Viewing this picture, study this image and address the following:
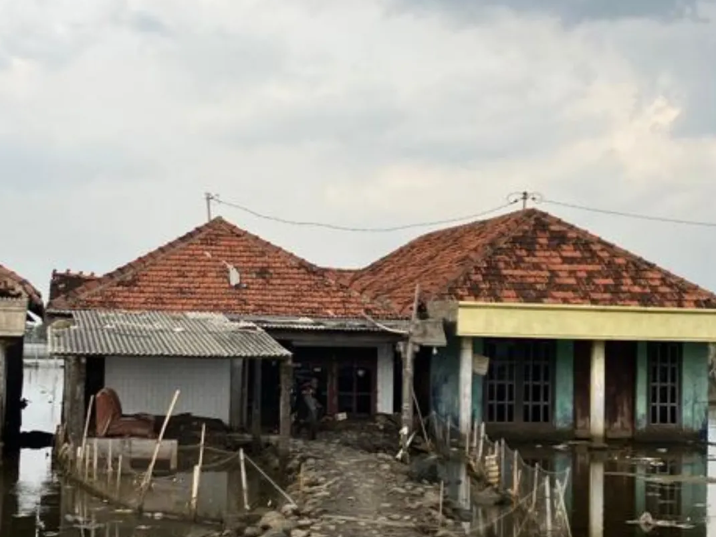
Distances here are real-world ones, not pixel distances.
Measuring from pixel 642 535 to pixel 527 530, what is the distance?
155 cm

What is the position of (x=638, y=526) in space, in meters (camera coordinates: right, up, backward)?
(3.98, -3.67, -16.32)

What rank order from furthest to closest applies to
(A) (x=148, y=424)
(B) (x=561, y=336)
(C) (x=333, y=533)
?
(B) (x=561, y=336) > (A) (x=148, y=424) > (C) (x=333, y=533)

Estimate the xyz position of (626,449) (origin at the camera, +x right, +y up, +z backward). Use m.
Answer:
(5.99, -4.05, -25.69)

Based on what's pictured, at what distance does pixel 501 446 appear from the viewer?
19.5 meters

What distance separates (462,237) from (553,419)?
699 centimetres

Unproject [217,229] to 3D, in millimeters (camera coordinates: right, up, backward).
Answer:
(-3375, 918, -27802)

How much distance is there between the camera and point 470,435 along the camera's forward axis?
24.7 metres

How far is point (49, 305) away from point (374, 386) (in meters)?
7.40

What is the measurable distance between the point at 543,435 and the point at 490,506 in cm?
937

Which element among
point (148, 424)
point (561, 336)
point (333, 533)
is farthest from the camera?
point (561, 336)

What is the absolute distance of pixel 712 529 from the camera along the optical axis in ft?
54.1

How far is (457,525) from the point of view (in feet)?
50.7

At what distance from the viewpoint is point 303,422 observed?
80.8ft

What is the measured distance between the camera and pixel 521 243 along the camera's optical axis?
93.9 ft

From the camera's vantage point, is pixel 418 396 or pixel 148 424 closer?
pixel 148 424

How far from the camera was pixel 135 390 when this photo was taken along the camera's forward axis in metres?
22.3

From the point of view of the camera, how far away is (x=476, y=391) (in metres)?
26.9

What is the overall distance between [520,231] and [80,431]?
1258cm

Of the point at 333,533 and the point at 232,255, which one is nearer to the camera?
the point at 333,533

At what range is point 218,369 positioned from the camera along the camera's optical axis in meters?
23.1

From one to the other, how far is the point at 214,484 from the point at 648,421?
1263 centimetres

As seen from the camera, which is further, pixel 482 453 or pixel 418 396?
pixel 418 396
